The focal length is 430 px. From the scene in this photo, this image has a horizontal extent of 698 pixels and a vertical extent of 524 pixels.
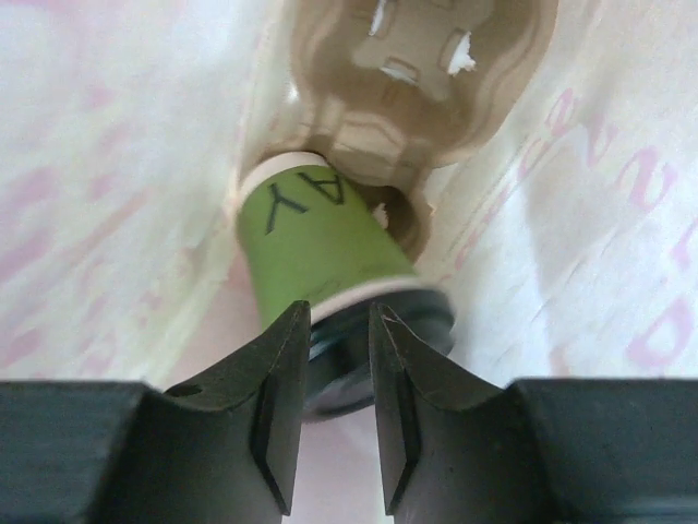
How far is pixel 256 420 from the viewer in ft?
0.20

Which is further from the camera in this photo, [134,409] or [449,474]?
[449,474]

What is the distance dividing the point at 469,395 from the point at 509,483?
39 millimetres

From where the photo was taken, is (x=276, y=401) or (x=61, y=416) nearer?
(x=61, y=416)

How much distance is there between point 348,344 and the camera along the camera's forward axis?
0.16 metres

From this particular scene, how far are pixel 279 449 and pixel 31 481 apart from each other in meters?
0.06

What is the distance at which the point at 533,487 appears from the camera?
0.104 ft

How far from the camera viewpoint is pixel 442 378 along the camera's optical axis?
0.08 meters

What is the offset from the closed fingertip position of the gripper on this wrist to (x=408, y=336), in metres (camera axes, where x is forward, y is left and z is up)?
(-0.039, -0.019, -0.001)

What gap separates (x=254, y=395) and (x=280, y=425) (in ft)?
0.05

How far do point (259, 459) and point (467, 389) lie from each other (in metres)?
0.04

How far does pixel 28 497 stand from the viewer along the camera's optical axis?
2.9 centimetres

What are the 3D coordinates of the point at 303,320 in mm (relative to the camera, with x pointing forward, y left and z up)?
(131, 13, -18)

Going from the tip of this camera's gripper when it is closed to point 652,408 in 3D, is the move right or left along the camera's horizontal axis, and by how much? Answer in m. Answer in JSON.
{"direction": "right", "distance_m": 0.027}

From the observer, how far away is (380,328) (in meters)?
0.12

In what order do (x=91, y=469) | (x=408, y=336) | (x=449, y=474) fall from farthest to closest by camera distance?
(x=408, y=336) → (x=449, y=474) → (x=91, y=469)

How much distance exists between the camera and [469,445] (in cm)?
4.6

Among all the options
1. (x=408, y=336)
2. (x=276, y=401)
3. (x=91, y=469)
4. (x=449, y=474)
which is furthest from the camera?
(x=408, y=336)

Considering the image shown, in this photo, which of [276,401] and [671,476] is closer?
[671,476]

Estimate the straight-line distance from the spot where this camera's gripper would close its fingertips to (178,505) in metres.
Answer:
0.11

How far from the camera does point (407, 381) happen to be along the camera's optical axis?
8.3 centimetres

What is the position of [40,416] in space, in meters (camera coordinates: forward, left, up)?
(0.032, 0.023, -0.012)

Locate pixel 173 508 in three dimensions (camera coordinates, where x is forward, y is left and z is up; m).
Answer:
(0.041, 0.017, -0.024)

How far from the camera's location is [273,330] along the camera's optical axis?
11.5 centimetres
